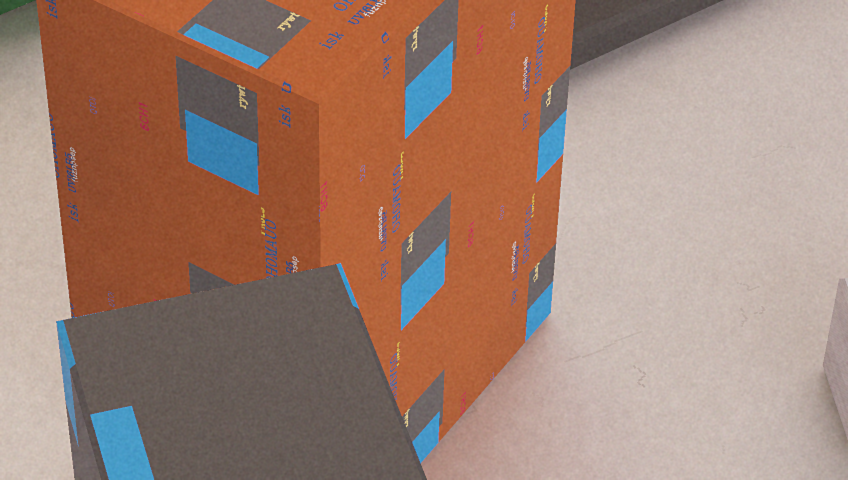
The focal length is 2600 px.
- What is the distance between the camera and pixel (x=312, y=25)?
(A) 22.3 cm (B) 32.6 cm (C) 47.8 cm (D) 15.2 cm
- C
- Of the two, pixel (x=387, y=287) and pixel (x=736, y=106), which one is farther back?
(A) pixel (x=387, y=287) (B) pixel (x=736, y=106)
- B
- How far from the camera would you say pixel (x=302, y=351) is?
(A) 32.6 cm (B) 49.2 cm (C) 21.5 cm (D) 74.4 cm
- A
- Tell me the distance between the camera and pixel (x=527, y=140).
(A) 55.8 cm (B) 30.1 cm (C) 191.6 cm (D) 103.4 cm
- A
- I'd like the distance from the camera to pixel (x=150, y=293).
(A) 28.0 cm (B) 53.2 cm
- B
